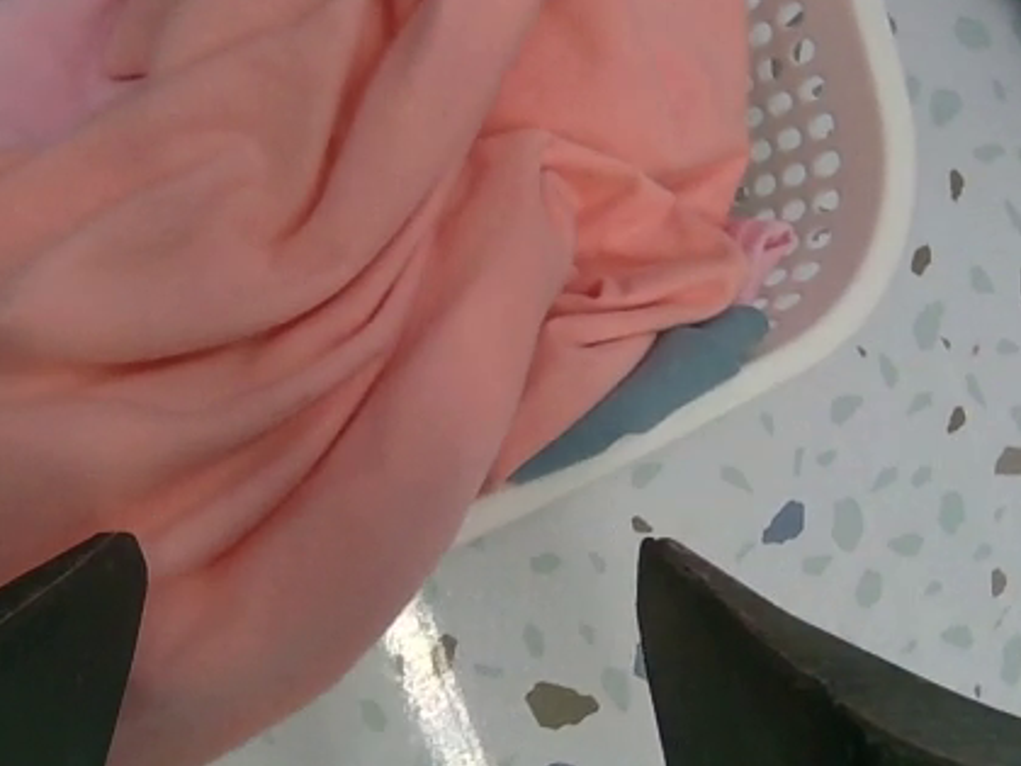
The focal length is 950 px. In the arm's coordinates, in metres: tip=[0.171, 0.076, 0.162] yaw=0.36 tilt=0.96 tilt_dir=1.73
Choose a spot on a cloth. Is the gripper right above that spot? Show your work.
Cloth: at (392, 188)
Spot straight below the gripper: (351, 555)
Gap right in the picture ≈ 0.009 m
Gap up in the picture ≈ 0.073 m
Picture right, in the arm's axes = (cos(yaw), sin(yaw)) = (cos(0.36), sin(0.36)) = (0.936, 0.352)
Picture up, in the arm's axes = (-sin(yaw), cos(yaw)) = (-0.352, 0.936)
Move = gap right * picture right + gap up * picture up = 0.009 * (0.936, 0.352) + 0.073 * (-0.352, 0.936) = (-0.017, 0.071) m
Goal = tip + move = (0.171, 0.076) + (-0.017, 0.071) = (0.154, 0.147) m
Distance to move = sqrt((-0.017)^2 + 0.071^2) = 0.073 m
Lined up (within 0.02 m)? 0.073 >= 0.02, so no
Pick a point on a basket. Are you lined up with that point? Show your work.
Basket: at (830, 171)
Spot straight below the gripper: (351, 555)
Gap right in the picture ≈ 0.154 m
Gap up in the picture ≈ 0.108 m
Picture right, in the arm's axes = (cos(yaw), sin(yaw)) = (cos(0.36), sin(0.36)) = (0.936, 0.352)
Picture up, in the arm's axes = (-sin(yaw), cos(yaw)) = (-0.352, 0.936)
Move = gap right * picture right + gap up * picture up = 0.154 * (0.936, 0.352) + 0.108 * (-0.352, 0.936) = (0.106, 0.155) m
Goal = tip + move = (0.171, 0.076) + (0.106, 0.155) = (0.277, 0.231) m
Distance to move = sqrt(0.106^2 + 0.155^2) = 0.188 m
Lined up (within 0.02 m)? 0.188 >= 0.02, so no
